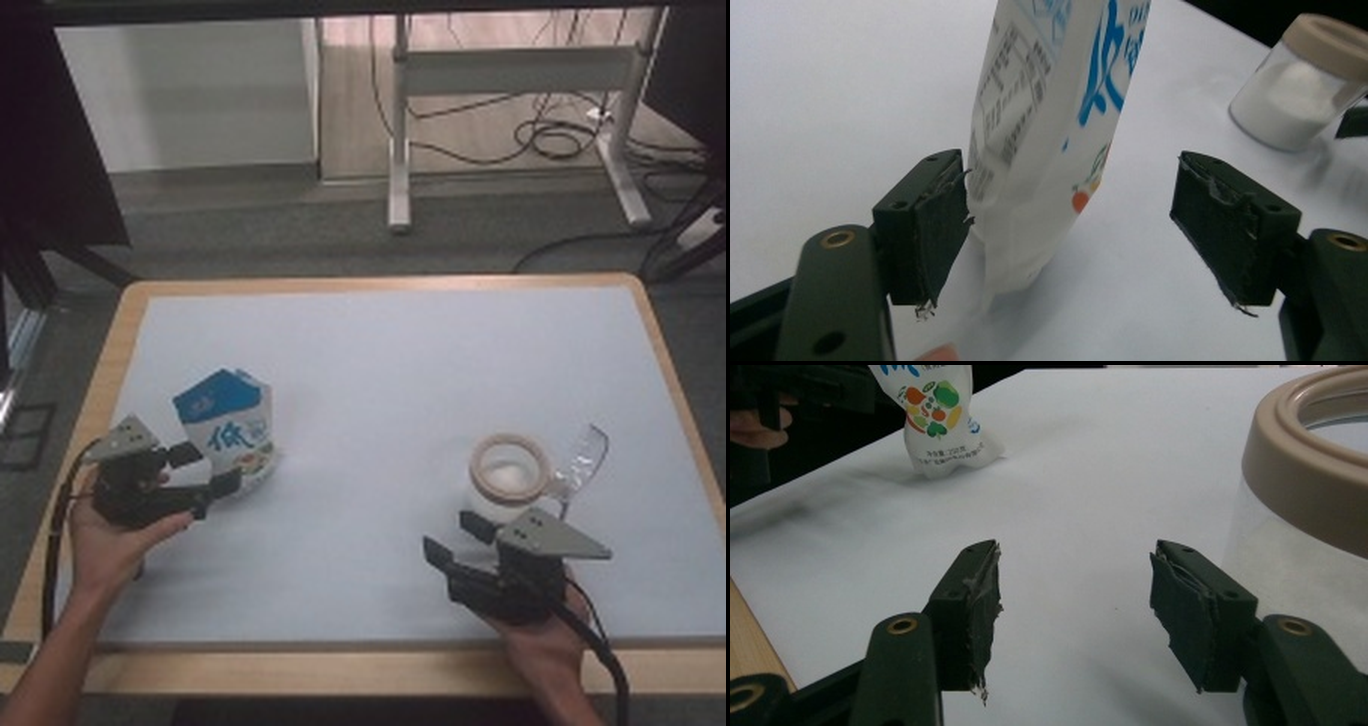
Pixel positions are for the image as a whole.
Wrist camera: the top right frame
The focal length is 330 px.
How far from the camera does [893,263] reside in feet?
0.227

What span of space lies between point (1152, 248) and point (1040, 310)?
7.9cm

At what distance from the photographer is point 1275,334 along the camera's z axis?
174 mm

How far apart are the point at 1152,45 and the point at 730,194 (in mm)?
404

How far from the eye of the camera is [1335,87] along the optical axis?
0.831 feet

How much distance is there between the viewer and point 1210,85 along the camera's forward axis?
36.2 centimetres

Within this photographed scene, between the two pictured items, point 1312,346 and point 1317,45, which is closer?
point 1312,346

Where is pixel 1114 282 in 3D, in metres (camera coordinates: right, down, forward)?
(0.035, 0.053, 0.172)

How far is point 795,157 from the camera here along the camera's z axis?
176mm

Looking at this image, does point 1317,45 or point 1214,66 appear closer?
point 1317,45

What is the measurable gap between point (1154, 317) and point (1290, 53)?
0.807ft

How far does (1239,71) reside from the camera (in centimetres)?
40.7

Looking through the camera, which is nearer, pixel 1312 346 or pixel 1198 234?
pixel 1312 346

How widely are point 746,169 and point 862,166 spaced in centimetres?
5.3

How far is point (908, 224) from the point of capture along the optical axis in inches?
2.63

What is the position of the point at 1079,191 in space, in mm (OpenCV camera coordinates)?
(12, 4, 123)

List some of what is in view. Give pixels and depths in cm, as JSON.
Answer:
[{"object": "jar", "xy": [1302, 83], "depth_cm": 26.2}, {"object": "pouch", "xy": [1054, 128], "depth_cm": 9.9}]

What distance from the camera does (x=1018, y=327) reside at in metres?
0.146
